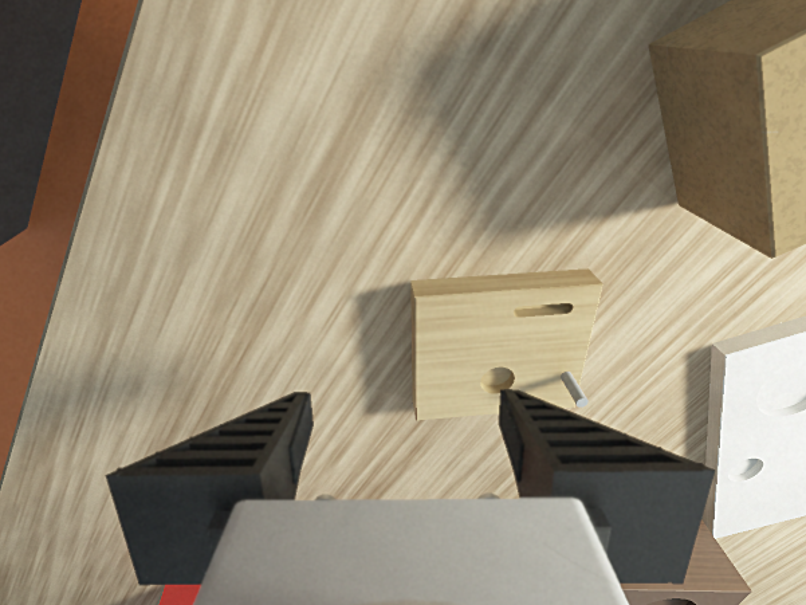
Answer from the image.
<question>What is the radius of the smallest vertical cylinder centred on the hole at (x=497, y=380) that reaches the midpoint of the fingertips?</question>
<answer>58mm.</answer>
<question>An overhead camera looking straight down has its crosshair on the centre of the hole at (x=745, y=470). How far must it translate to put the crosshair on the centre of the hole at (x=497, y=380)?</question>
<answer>178mm.</answer>
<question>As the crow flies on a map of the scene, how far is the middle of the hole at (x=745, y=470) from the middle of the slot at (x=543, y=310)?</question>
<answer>187mm.</answer>
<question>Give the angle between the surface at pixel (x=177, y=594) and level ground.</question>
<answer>90 deg.</answer>
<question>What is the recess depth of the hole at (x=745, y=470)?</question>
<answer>4mm.</answer>
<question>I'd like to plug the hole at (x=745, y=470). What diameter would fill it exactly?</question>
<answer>20mm.</answer>
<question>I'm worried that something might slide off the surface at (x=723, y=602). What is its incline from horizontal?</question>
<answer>0 deg.</answer>
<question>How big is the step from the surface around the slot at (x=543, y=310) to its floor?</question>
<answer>6mm.</answer>
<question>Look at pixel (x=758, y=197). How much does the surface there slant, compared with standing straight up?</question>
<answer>0 deg.</answer>
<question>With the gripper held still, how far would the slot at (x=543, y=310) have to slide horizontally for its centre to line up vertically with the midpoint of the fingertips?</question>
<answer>63mm.</answer>
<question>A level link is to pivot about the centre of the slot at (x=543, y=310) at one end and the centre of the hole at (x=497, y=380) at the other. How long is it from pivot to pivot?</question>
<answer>40mm.</answer>
